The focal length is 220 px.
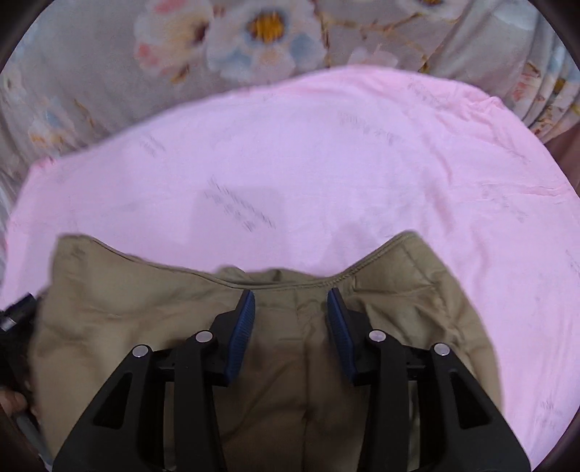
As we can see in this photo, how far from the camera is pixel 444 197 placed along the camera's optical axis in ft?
0.646

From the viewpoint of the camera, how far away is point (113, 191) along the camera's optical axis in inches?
10.84

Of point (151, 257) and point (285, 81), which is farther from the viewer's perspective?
point (285, 81)

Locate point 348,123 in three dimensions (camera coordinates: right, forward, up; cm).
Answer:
(8.3, 28.2, 16.0)

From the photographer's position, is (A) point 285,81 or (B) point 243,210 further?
(A) point 285,81

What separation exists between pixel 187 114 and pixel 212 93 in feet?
0.265

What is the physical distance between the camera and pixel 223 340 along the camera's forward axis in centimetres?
7.7

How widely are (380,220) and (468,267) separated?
9.8 cm

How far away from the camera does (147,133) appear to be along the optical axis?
32.6cm

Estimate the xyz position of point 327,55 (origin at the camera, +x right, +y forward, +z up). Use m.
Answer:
(0.070, 0.317, 0.343)

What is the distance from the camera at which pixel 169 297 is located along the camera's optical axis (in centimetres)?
13.9

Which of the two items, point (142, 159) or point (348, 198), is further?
point (142, 159)

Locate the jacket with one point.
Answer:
(163,320)

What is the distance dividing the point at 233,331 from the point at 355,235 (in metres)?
0.140

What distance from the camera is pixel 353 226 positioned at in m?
0.196

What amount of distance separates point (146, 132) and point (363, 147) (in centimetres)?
38.6

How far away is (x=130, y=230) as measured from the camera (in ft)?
0.746

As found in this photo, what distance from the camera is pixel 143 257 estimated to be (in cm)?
20.3
